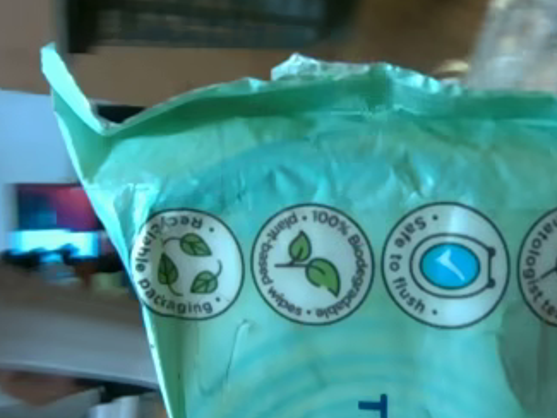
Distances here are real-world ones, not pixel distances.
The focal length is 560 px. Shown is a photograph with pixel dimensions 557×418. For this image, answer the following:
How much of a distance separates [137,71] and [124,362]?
656mm

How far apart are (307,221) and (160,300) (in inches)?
0.83

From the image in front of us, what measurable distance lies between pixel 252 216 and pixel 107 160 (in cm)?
2.2

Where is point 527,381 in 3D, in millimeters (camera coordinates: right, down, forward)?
(30, 21, 62)

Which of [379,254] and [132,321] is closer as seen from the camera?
[379,254]

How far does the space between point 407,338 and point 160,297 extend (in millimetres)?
31

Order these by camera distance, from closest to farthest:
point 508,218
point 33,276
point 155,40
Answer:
1. point 508,218
2. point 33,276
3. point 155,40

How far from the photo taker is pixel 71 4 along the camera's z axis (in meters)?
0.513

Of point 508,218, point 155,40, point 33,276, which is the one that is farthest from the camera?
point 155,40

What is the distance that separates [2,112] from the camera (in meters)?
3.701

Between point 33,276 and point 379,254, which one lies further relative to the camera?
point 33,276

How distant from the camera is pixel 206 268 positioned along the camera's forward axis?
0.071 metres

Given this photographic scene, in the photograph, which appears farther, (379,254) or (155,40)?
(155,40)

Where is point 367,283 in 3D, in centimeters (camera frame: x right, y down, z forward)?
(1.1, 0.9, 6.6)

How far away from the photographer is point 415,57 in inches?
19.62

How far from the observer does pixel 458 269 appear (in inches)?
2.46

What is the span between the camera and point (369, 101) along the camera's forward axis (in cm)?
7.3

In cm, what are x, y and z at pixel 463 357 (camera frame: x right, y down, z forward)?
(2.2, 1.8, 6.3)

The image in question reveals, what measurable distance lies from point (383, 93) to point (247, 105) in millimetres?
18

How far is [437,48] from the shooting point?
465mm

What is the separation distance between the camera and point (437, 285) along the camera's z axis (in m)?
0.063

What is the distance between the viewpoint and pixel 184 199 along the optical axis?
0.234ft
